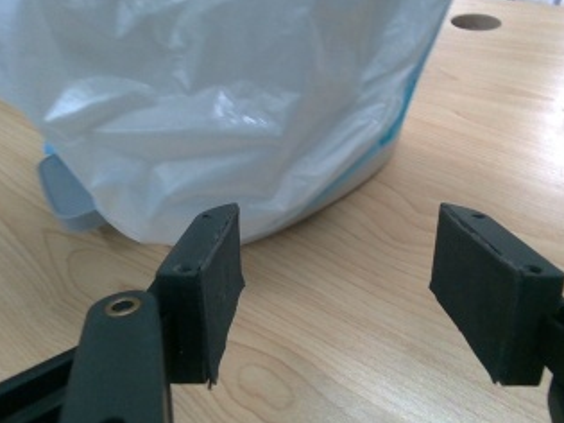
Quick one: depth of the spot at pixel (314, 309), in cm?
The spot at pixel (314, 309) has a depth from the camera of 17 centimeters.

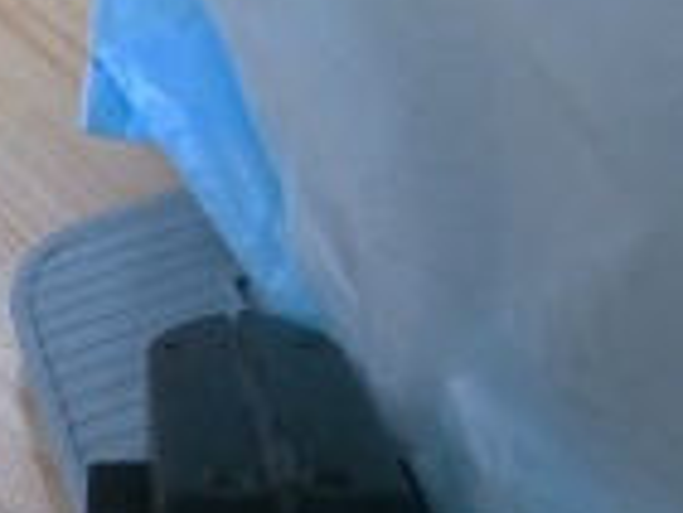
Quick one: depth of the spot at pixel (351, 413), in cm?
The spot at pixel (351, 413) has a depth from the camera of 9 centimeters.

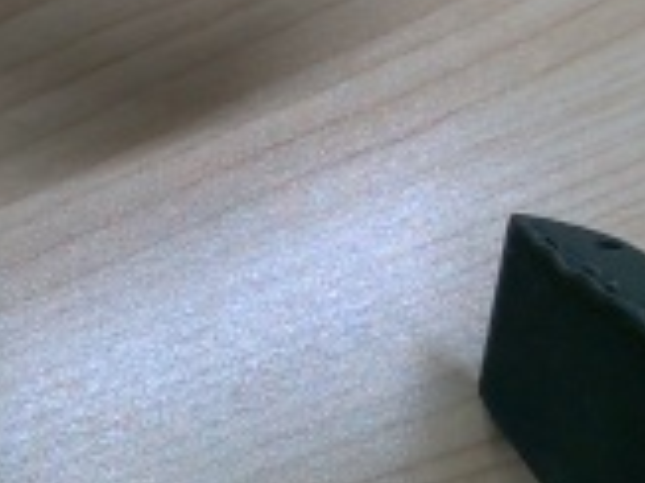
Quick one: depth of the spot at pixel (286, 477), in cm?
The spot at pixel (286, 477) has a depth from the camera of 10 centimeters.

